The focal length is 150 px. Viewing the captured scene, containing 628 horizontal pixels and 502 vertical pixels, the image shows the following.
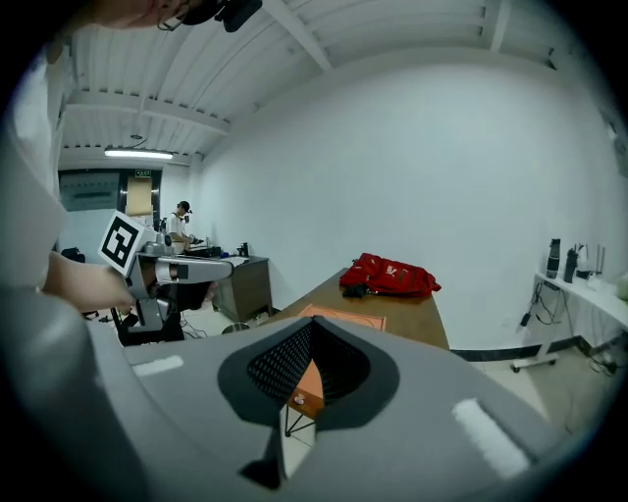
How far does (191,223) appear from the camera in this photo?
2643mm

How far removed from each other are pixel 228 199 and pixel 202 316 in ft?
5.452

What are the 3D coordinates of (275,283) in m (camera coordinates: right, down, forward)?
(-0.441, 0.407, 1.610)

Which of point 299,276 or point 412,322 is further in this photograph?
point 299,276

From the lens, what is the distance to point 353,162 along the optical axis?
3.315 ft

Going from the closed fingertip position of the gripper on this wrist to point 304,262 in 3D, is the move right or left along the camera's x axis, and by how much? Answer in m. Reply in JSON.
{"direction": "left", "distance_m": 0.084}

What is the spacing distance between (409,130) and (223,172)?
2460 millimetres

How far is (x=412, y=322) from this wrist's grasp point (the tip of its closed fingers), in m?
0.527

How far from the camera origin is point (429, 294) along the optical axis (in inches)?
23.68

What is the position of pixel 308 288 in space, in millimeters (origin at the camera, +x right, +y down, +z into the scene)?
(-56, 390, 1375)

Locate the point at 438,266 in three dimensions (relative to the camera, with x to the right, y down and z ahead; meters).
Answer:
(0.807, 0.122, 0.803)

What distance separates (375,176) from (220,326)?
214.1cm

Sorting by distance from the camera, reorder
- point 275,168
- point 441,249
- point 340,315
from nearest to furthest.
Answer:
point 340,315
point 441,249
point 275,168

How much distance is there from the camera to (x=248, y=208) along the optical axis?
1.704m

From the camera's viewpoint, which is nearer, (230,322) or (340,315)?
(340,315)

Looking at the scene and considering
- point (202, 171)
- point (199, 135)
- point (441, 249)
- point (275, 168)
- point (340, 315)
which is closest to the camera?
point (340, 315)

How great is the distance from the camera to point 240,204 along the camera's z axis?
178.5 centimetres

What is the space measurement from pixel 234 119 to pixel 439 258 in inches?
122.29

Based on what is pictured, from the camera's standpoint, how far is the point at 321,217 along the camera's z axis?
121.5 centimetres

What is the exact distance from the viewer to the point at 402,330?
40.3cm

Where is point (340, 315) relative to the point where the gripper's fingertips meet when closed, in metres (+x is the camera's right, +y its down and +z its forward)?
(0.086, 0.149, 0.311)

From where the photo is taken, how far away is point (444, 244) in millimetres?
771

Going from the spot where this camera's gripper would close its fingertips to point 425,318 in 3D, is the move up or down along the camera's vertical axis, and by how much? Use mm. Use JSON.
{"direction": "down", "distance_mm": 207}

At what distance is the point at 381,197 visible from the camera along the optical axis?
95.0 cm

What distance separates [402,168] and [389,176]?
0.112m

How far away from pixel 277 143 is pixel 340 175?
0.849m

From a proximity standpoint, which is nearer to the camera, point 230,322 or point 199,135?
point 230,322
